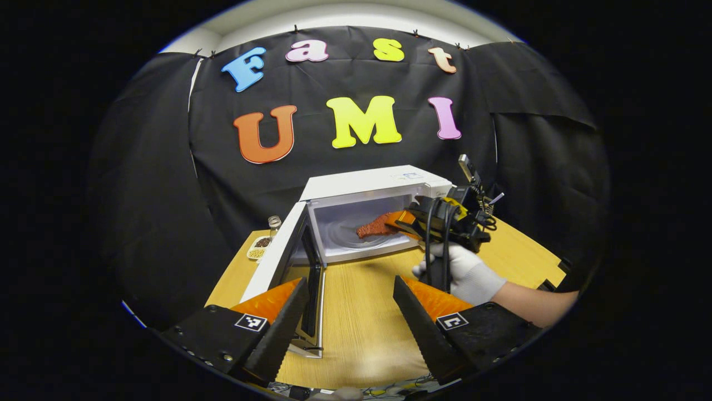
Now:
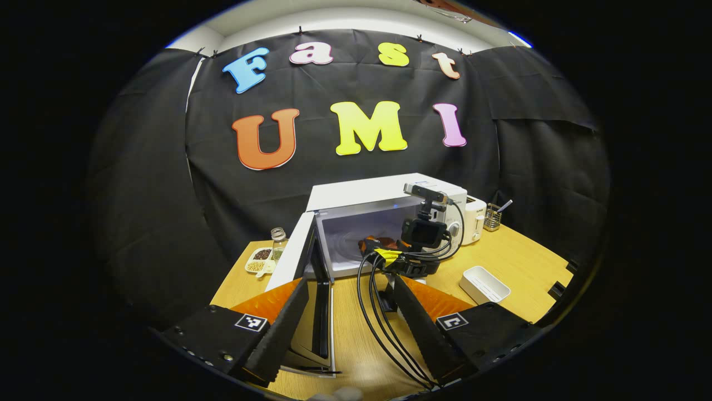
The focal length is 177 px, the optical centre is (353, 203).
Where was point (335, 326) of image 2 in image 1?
[325, 306]
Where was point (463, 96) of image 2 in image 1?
[459, 89]
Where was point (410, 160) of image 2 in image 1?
[405, 153]
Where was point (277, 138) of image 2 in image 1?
[276, 133]
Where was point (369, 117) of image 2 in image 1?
[364, 111]
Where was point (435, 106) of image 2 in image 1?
[430, 99]
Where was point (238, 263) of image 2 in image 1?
[240, 251]
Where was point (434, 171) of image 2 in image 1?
[428, 164]
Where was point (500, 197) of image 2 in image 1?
[497, 190]
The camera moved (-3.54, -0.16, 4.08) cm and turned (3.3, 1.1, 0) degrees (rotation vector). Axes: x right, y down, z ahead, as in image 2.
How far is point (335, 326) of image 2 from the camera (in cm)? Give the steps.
Match in image 1: (325, 306)
Lens distortion: too large to triangulate
Estimated depth: about 29.4 cm
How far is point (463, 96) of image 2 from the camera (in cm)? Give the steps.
Match in image 1: (459, 89)
Lens distortion: too large to triangulate
Estimated depth: about 71.1 cm
